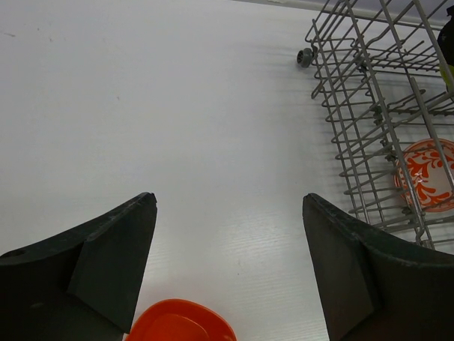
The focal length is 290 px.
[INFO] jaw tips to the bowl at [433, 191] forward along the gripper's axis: 0.174 m.
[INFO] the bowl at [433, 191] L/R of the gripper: Right.
